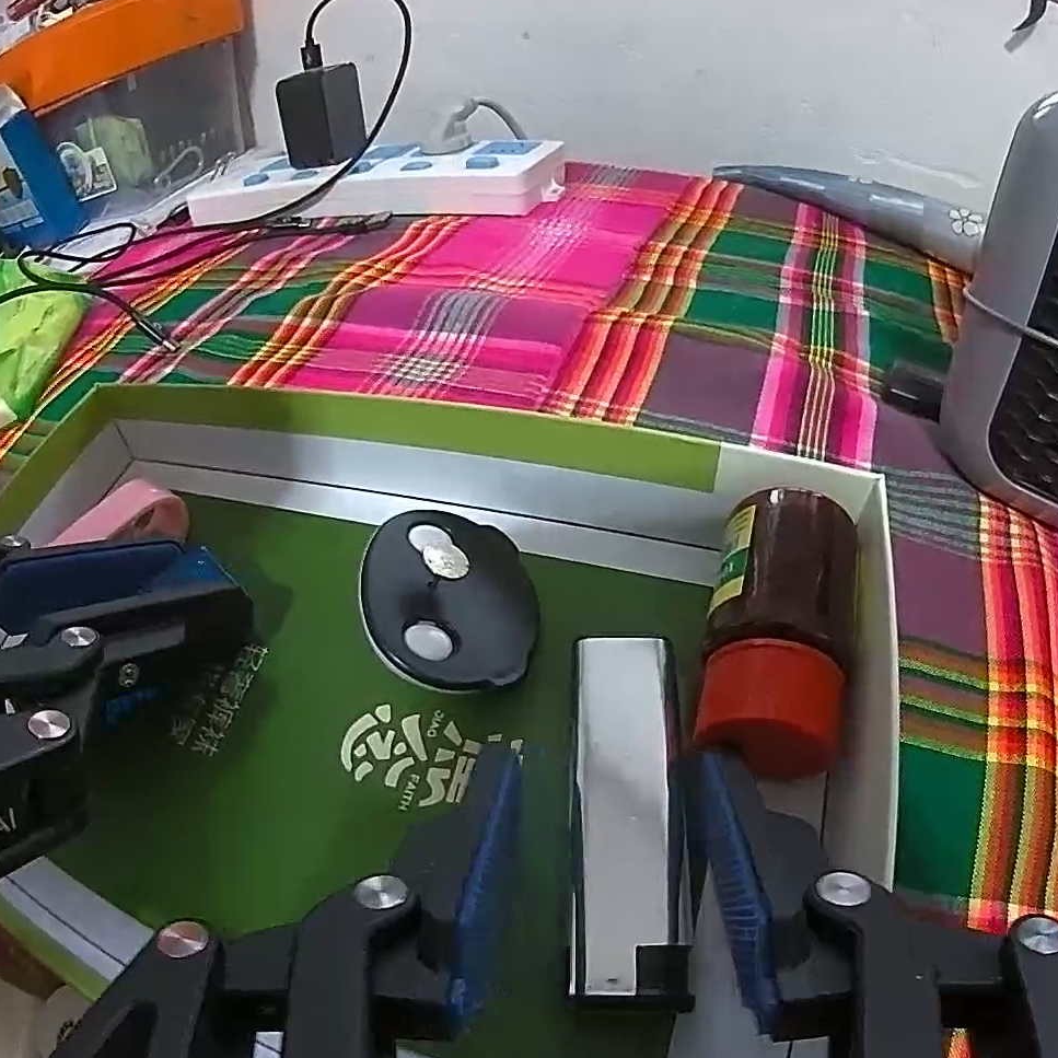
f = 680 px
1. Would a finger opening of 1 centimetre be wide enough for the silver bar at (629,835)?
no
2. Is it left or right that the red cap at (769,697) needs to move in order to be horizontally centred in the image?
left
